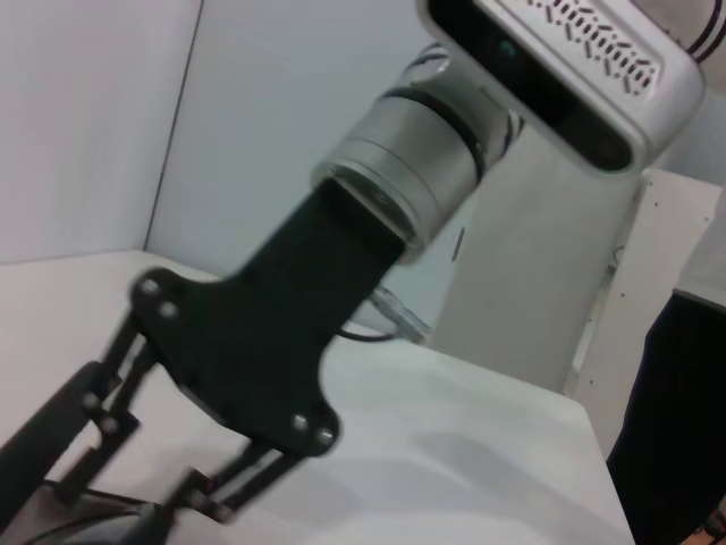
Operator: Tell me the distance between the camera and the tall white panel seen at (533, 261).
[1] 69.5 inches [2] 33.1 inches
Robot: 1
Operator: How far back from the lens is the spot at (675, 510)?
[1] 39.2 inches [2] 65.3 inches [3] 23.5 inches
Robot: 1
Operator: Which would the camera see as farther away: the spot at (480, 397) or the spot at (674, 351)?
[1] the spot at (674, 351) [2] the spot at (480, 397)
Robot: 1
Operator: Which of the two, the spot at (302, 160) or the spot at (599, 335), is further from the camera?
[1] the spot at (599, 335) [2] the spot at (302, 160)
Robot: 1
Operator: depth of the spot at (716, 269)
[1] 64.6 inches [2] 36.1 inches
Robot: 2
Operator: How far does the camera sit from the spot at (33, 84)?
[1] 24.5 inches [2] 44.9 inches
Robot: 1
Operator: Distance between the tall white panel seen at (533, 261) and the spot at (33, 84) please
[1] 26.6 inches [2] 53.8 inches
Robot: 2
